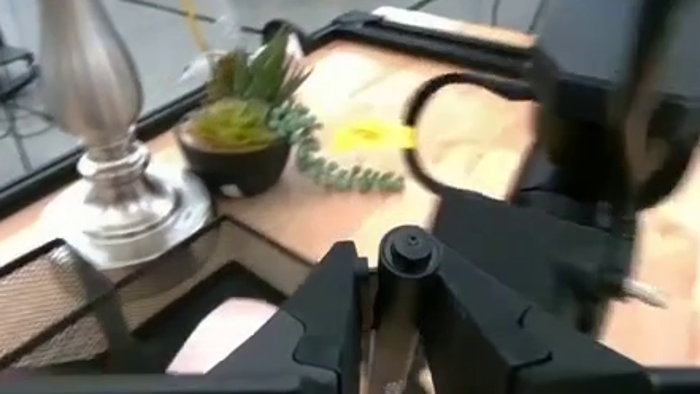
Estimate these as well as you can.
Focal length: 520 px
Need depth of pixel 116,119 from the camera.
324 millimeters.
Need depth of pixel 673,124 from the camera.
168 millimeters.
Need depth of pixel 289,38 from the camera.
436 millimeters.
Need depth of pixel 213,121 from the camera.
407 millimeters.
